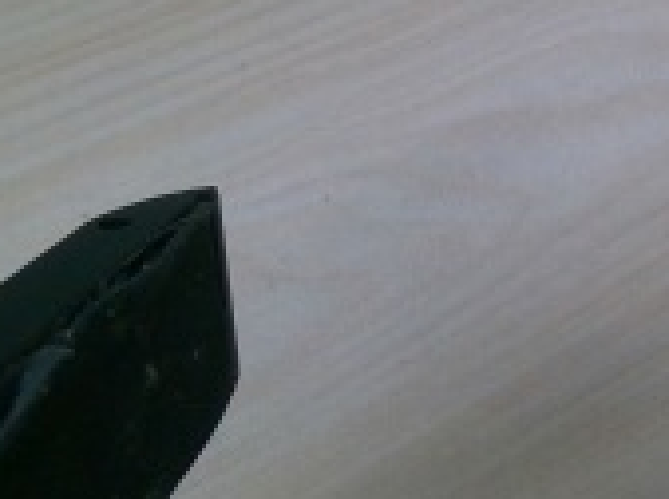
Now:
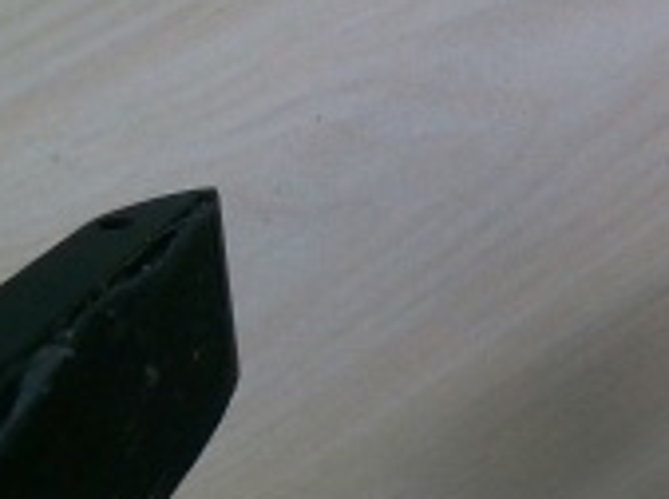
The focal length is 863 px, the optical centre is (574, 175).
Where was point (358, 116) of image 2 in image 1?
[361, 199]
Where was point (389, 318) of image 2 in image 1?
[373, 381]
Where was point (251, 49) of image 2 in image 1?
[272, 134]
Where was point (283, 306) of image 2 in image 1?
[277, 364]
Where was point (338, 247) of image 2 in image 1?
[333, 314]
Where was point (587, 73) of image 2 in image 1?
[567, 176]
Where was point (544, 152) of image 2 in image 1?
[523, 242]
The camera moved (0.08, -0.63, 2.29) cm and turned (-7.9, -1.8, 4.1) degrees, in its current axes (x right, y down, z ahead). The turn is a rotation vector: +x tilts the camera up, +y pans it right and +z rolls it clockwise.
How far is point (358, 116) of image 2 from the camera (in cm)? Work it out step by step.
In image 1: (361, 199)
Lens distortion: small
With the camera's turn undone = (361, 199) rotated by (7.9, 1.8, -4.1) degrees = (387, 94)
Shift in x = 387 − 358 = 29 px
Pixels from centre = 387 − 574 = -187 px
Depth = (focal length × move right − pixels from centre × move ahead) ÷ shift = (863 × 0.08 − (-187) × 2.29) ÷ 29 = (69.04 − (-428.23)) ÷ 29 = 497.27 ÷ 29 = 17.1 cm
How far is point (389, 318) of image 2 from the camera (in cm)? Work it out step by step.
In image 1: (373, 381)
Lens distortion: small
With the camera's turn undone = (373, 381) rotated by (7.9, 1.8, -4.1) degrees = (416, 270)
Shift in y = 270 − 318 = -48 px
Pixels from centre = 270 − 175 = 95 px
Depth = (focal length × move down − pixels from centre × move ahead) ÷ shift = (863 × (-0.63) − 95 × 2.29) ÷ (-48) = (-543.69 − 217.55) ÷ (-48) = -761.24 ÷ (-48) = 15.9 cm
